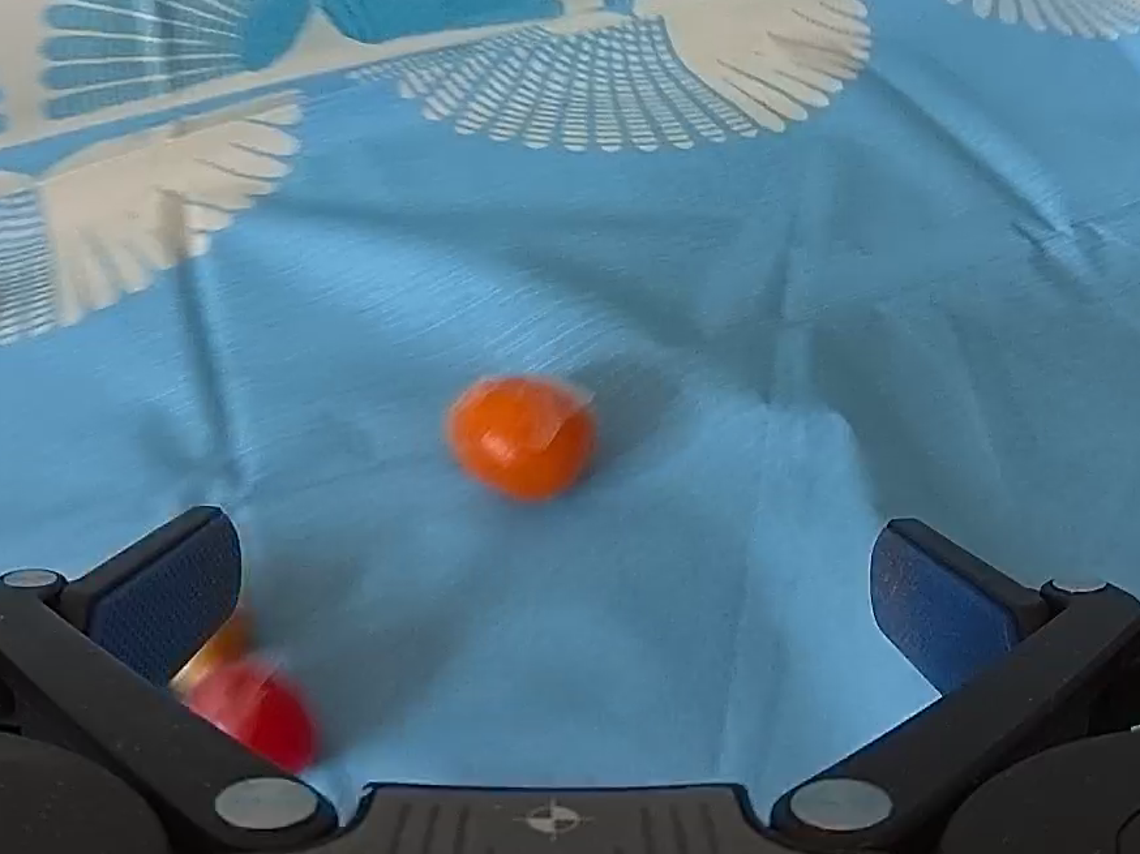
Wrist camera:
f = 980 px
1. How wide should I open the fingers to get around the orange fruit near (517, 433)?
4.0 cm
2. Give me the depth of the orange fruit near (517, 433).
The orange fruit near (517, 433) sits about 25.7 cm away.
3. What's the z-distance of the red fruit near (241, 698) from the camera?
I'd say 20.4 cm.
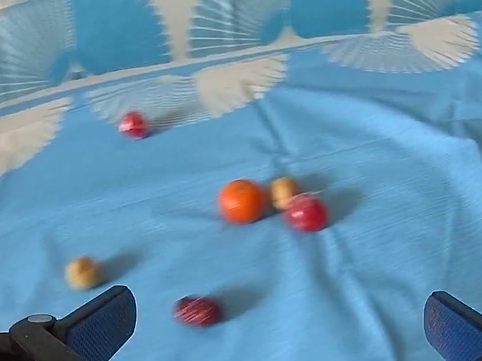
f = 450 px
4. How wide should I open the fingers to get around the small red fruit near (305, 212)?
3.4 cm
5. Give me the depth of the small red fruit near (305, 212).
The small red fruit near (305, 212) sits about 34.3 cm away.
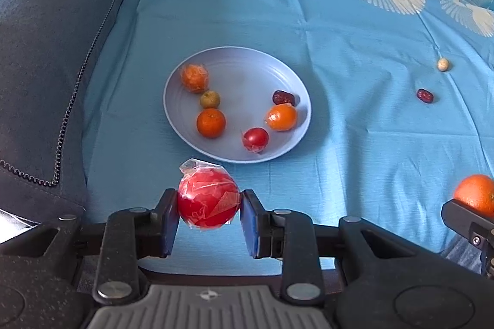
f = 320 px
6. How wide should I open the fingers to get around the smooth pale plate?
19.9 cm
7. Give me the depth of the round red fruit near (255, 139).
The round red fruit near (255, 139) sits about 38.6 cm away.
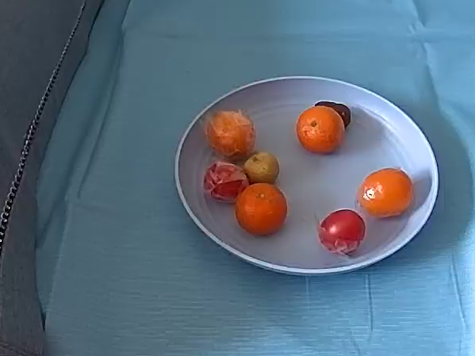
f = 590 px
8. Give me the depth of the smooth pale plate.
The smooth pale plate sits about 44.8 cm away.
